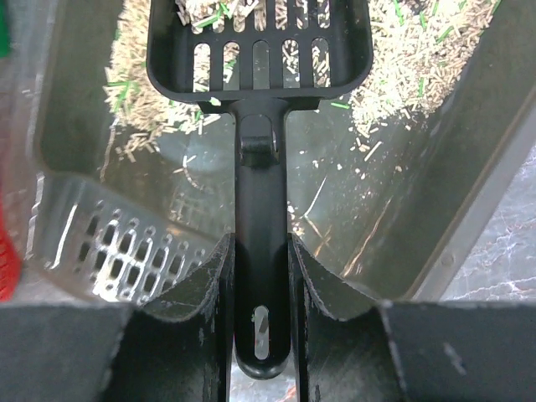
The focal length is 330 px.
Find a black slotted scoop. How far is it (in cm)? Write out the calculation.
Location: (260, 110)
Endpoints: (260, 31), (260, 378)
Span in the image = 378 - 31 = 347 px
Actual span ≈ 14.6 cm
Distance from the camera = focal length · actual span / span in the image = 330 · 14.6 / 347 = 13.9 cm
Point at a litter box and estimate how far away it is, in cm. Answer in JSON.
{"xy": [114, 229], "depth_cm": 18.1}
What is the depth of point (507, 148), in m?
0.151
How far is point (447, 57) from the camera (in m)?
0.223
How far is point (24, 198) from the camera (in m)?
0.165
